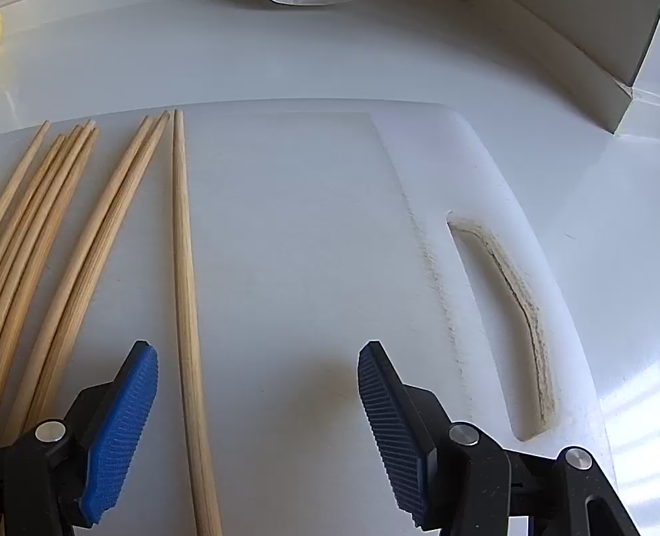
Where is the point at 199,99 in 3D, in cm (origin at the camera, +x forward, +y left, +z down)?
(22.2, 7.4, -10.0)

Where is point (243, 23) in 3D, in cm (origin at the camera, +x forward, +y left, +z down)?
(29.7, 6.4, -20.4)

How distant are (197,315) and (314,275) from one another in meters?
0.043

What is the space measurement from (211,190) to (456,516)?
0.491 feet

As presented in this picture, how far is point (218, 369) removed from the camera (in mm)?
124

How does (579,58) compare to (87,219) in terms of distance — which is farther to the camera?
(579,58)

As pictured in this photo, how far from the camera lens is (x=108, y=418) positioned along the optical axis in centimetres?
7.2

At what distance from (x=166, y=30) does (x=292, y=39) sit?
11.0 centimetres

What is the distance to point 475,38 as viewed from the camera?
332 millimetres

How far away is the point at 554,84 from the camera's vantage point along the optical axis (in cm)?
30.4

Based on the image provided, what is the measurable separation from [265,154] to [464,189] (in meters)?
0.094

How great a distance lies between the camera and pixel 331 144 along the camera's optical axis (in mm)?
193

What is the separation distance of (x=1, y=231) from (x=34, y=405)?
92 mm

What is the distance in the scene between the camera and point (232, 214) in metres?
0.160

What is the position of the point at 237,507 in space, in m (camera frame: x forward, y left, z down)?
(0.101, 0.023, 0.068)

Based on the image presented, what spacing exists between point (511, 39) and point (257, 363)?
40.7cm

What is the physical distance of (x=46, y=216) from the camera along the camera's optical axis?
14.5 centimetres

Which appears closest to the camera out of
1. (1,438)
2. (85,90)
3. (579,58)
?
(1,438)

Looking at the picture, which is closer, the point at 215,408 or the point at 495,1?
the point at 215,408

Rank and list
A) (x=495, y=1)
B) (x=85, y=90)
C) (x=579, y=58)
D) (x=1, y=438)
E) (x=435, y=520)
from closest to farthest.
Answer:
(x=435, y=520) → (x=1, y=438) → (x=85, y=90) → (x=579, y=58) → (x=495, y=1)

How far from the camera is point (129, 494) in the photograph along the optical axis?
0.096 meters

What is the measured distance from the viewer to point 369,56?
274 mm

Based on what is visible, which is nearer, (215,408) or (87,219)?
(215,408)
